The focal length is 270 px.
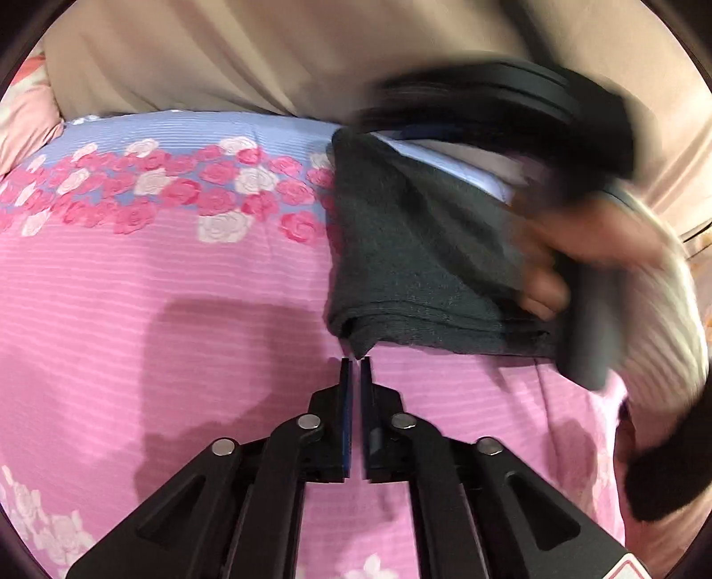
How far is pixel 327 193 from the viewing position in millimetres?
204

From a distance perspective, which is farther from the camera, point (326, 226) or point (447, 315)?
point (326, 226)

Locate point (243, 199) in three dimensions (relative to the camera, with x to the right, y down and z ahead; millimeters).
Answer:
(-80, -71, 174)

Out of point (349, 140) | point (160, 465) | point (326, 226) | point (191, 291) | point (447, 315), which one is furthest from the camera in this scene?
point (349, 140)

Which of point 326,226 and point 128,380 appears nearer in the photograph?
point 128,380

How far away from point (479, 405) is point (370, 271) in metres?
0.107

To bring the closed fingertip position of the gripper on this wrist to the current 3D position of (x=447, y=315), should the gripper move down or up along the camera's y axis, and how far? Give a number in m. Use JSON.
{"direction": "up", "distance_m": 0.025}

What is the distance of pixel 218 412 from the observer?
103 mm

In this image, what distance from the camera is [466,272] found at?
18.4 centimetres

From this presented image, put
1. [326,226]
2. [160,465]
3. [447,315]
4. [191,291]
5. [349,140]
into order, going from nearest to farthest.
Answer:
[160,465]
[191,291]
[447,315]
[326,226]
[349,140]

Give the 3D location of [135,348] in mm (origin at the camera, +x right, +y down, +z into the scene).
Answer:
(-108, 24, 101)

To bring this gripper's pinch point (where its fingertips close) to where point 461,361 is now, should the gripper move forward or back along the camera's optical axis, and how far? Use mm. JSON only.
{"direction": "forward", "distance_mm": 32}

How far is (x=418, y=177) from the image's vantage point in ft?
0.721

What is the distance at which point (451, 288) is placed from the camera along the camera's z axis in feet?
0.562

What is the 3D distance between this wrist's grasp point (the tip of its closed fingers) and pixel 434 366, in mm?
52

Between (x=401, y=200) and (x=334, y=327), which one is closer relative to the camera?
(x=334, y=327)

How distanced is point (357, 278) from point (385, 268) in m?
0.019

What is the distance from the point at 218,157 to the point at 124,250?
11.5 centimetres

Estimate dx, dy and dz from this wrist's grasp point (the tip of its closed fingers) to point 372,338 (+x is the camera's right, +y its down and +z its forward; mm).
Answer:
(8, -15, 9)

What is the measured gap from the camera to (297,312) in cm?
14.3

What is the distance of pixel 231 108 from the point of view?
235mm

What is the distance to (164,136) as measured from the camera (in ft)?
0.615

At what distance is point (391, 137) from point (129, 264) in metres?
0.295

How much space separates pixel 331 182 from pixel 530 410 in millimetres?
238

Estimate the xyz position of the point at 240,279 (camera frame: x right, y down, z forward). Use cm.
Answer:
(-6.4, -1.1, 14.2)

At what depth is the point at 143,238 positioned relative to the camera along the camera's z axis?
13.1 centimetres

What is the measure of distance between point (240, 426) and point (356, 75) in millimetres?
292
